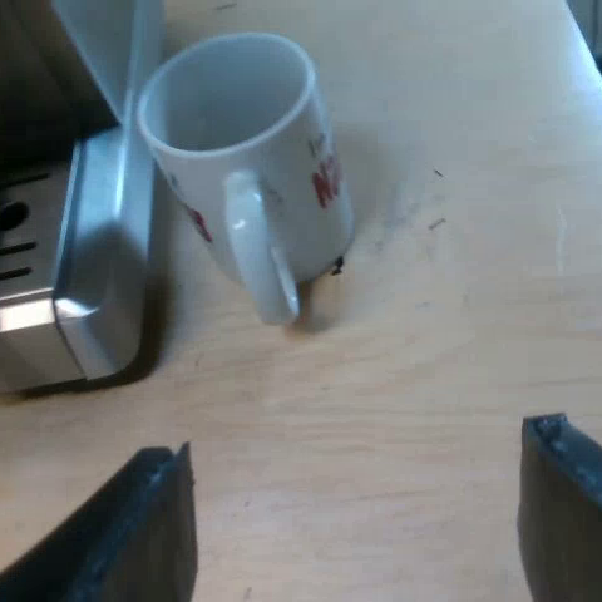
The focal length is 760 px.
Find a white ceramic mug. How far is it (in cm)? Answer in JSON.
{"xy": [246, 151], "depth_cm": 31.8}
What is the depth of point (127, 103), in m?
0.422
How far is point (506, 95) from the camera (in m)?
0.442
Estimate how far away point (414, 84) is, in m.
0.464
